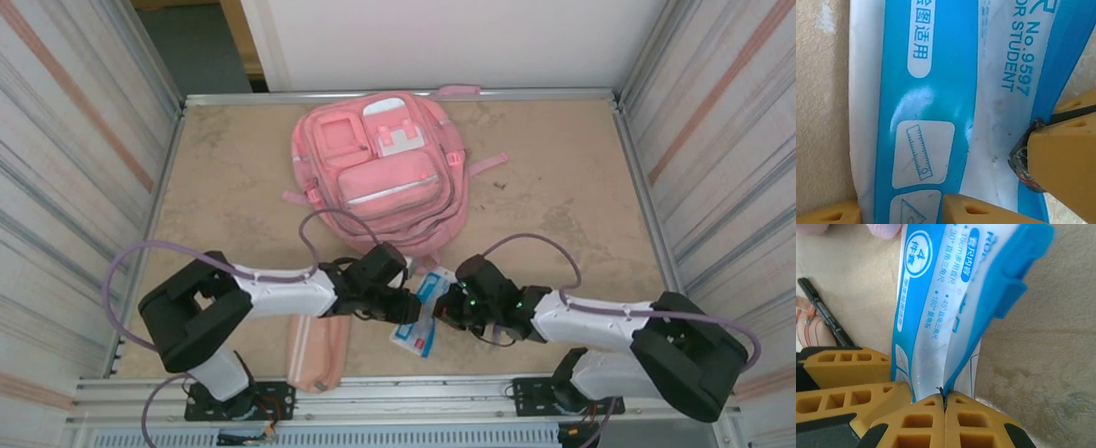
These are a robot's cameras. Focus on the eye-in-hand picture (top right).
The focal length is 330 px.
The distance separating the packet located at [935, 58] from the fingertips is 4.4 centimetres.
